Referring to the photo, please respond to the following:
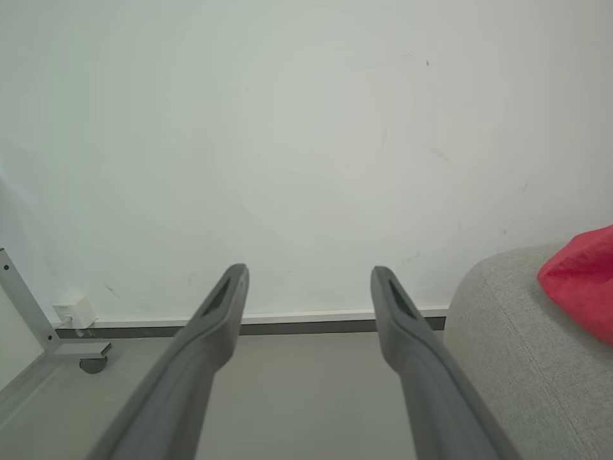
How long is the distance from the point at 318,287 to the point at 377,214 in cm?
23.6

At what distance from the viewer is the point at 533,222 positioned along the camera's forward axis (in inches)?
24.16

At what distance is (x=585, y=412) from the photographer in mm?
209

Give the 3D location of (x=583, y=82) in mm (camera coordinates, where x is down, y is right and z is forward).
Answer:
(-249, 463, 509)

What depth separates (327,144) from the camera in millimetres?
629

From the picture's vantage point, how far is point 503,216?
24.43 inches

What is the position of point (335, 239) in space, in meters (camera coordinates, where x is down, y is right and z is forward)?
(0.023, 0.065, 0.706)

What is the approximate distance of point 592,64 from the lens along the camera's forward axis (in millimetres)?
496

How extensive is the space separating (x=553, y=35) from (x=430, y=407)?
0.670 m

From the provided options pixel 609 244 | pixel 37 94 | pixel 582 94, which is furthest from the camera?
pixel 37 94

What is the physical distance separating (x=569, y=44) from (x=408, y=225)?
396 mm

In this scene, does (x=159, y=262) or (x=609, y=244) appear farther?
(x=159, y=262)

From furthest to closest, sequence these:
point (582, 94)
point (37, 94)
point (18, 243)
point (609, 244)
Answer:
point (18, 243) → point (37, 94) → point (582, 94) → point (609, 244)

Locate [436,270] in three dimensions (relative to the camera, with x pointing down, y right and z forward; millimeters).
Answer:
(92, 294, 693)

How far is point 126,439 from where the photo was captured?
0.052 meters

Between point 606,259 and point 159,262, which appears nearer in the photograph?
point 606,259

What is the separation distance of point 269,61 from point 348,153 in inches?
8.72

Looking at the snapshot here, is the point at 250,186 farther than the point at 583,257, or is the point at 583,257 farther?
the point at 250,186

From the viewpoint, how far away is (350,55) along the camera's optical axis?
0.563 m

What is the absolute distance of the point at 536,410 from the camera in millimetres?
239

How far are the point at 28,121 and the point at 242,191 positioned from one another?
52.4cm

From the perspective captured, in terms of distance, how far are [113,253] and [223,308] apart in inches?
35.05

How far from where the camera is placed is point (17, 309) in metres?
0.764
